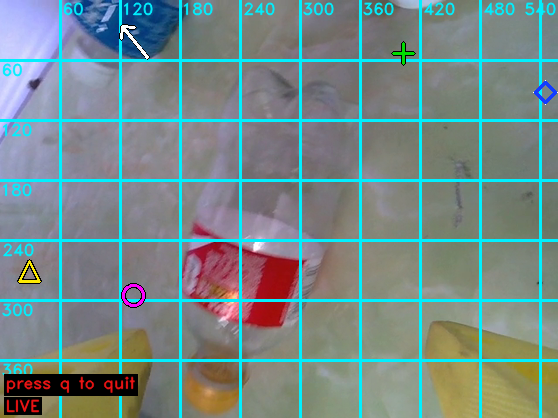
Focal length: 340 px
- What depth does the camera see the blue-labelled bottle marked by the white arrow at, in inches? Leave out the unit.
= 8.5
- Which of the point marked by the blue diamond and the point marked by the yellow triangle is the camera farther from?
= point marked by the yellow triangle
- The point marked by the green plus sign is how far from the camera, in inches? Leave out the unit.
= 6.0
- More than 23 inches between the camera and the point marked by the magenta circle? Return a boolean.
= false
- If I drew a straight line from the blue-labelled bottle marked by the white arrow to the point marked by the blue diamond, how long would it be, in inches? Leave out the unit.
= 9.1
